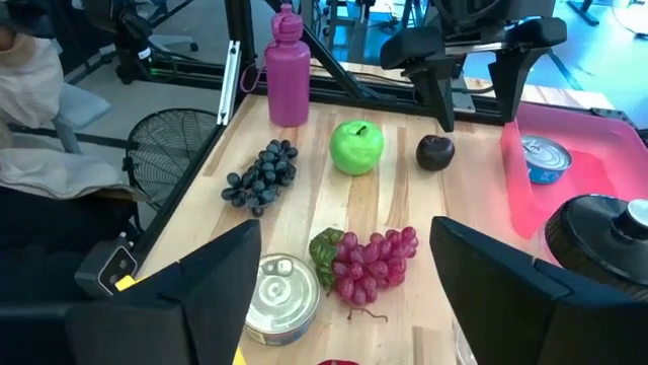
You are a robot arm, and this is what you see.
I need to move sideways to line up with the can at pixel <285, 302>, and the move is 48 mm left.
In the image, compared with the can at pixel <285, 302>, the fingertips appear higher.
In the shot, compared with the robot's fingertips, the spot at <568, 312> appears lower.
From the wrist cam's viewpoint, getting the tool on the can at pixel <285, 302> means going down.
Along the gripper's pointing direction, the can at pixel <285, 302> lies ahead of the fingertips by 166 mm.
